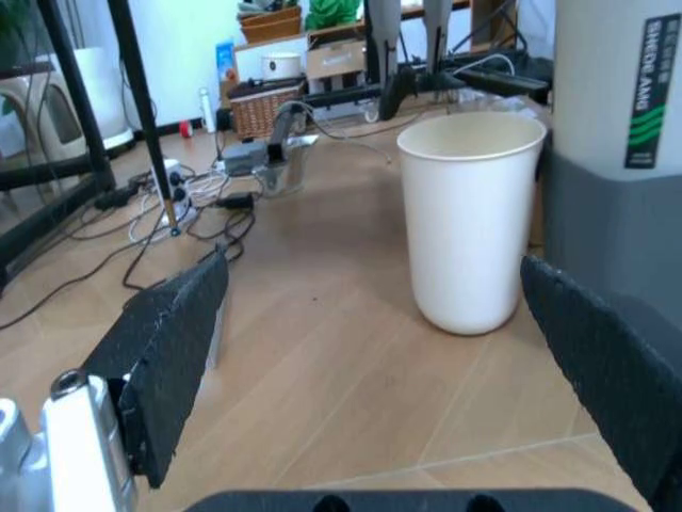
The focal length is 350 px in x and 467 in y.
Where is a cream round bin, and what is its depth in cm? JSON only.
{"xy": [467, 164], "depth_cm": 47.1}
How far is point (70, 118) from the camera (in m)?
1.918
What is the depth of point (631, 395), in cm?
7.8
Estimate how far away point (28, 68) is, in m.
1.740
